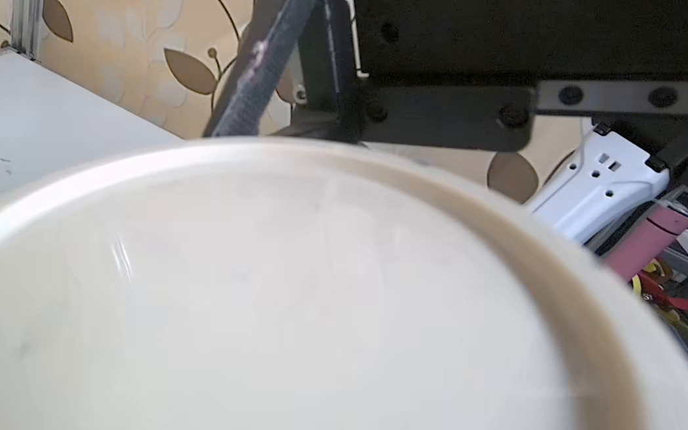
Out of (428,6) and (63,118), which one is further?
(63,118)

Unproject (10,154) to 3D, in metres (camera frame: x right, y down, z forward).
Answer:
(-0.441, -0.071, 0.502)

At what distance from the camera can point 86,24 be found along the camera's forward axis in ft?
2.276

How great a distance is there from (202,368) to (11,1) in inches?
34.55

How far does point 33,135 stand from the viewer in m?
0.545

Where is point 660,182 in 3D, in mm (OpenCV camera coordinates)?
(263, -32, 444)

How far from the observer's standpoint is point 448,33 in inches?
5.46

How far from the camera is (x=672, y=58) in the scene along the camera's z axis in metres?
0.130

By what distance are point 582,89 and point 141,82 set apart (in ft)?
2.524

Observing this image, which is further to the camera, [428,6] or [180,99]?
[180,99]

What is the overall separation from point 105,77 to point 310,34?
2.570 feet

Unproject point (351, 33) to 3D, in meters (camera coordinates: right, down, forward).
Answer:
(0.002, -0.055, 0.140)

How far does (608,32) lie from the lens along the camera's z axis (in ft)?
0.424

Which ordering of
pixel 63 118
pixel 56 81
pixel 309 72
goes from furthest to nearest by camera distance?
pixel 56 81 > pixel 63 118 > pixel 309 72

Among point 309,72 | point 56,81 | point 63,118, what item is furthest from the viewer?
point 56,81

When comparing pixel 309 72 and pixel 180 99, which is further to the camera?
pixel 180 99

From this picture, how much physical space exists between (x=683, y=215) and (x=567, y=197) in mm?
391

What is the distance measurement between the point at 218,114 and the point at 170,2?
698 millimetres

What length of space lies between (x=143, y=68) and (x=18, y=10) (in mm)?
243

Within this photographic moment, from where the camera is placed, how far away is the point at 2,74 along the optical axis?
1.959 ft

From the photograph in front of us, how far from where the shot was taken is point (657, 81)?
135mm

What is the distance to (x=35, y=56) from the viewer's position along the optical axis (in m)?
0.720

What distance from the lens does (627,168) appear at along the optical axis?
448 millimetres
